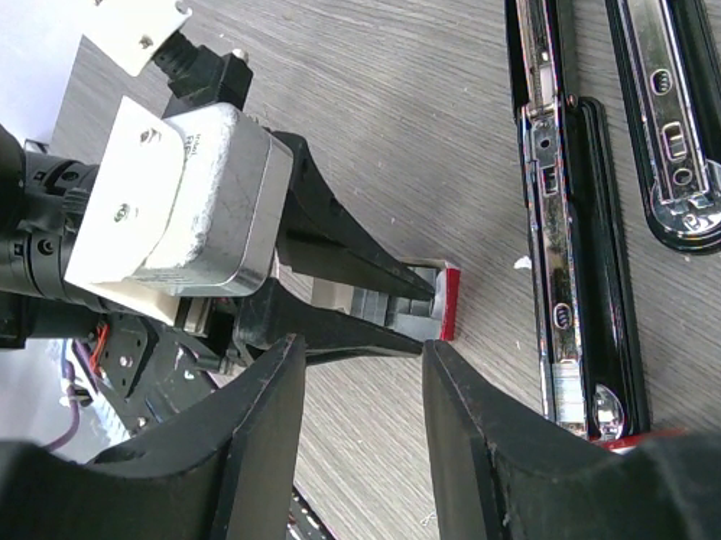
- Would you say the spot at pixel (489, 386) sits under 30 cm away from the camera?
(1) No
(2) Yes
- 2
- Is it the spot at pixel (639, 104) or the spot at pixel (68, 140) that's closer to the camera?
(1) the spot at pixel (68, 140)
(2) the spot at pixel (639, 104)
- 2
- Is it the case that the spot at pixel (604, 59) is closer to the camera than the spot at pixel (464, 130)?
(1) Yes
(2) No
- 1
- which of the spot at pixel (698, 116) and the spot at pixel (412, 71) does the camera see from farther away
(1) the spot at pixel (698, 116)
(2) the spot at pixel (412, 71)
- 2
- Estimate the true distance between the spot at pixel (464, 130) and the spot at pixel (68, 140).
(1) 12.6 cm
(2) 25.2 cm
(3) 101.7 cm
(4) 50.7 cm
- 4
